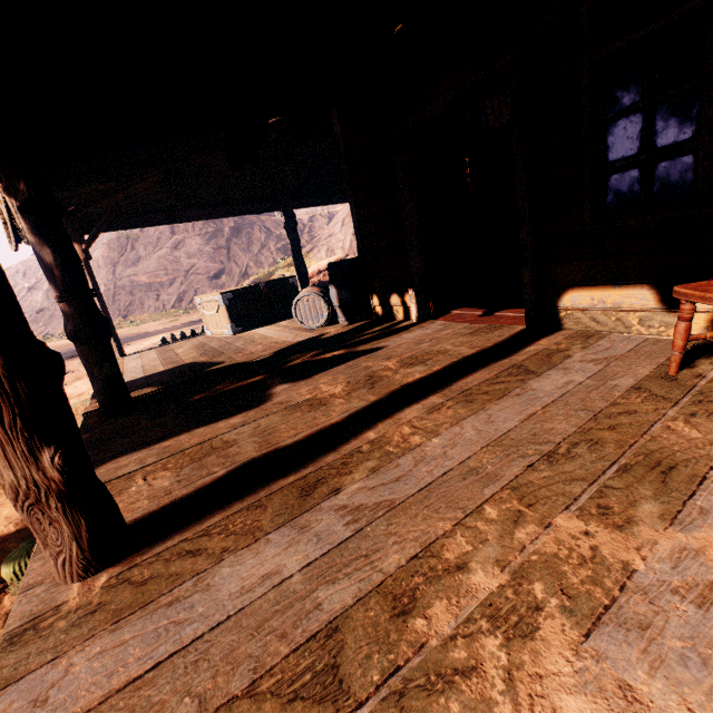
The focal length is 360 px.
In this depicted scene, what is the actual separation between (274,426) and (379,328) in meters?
2.77

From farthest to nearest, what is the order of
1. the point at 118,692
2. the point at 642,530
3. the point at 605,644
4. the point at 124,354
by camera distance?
the point at 124,354
the point at 642,530
the point at 118,692
the point at 605,644

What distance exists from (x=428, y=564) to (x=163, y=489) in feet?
5.11

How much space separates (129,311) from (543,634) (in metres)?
39.8

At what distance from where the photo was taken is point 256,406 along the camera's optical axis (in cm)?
303

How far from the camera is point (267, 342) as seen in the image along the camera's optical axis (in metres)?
5.61

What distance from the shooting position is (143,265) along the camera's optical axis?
3569cm

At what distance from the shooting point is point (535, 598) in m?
1.04

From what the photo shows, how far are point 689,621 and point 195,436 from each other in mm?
2695

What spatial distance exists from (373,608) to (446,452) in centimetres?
88

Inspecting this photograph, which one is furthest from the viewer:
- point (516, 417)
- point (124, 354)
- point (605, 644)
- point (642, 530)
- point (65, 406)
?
point (124, 354)

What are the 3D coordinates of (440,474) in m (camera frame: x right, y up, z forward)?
(0.40, -0.55, 1.68)

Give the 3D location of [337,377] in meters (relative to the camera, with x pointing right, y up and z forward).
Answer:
(-0.18, -0.19, 3.33)

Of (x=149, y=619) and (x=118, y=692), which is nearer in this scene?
(x=118, y=692)

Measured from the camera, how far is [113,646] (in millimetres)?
1161

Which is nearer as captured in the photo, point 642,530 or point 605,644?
point 605,644

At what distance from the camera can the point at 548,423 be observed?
1896mm

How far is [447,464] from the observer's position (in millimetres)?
1738

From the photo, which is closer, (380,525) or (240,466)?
(380,525)

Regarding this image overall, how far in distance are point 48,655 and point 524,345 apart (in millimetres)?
3293

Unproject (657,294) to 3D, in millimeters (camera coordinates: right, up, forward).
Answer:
(2222, 456, 2629)

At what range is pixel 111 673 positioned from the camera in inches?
42.6

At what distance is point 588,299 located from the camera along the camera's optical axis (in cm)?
303
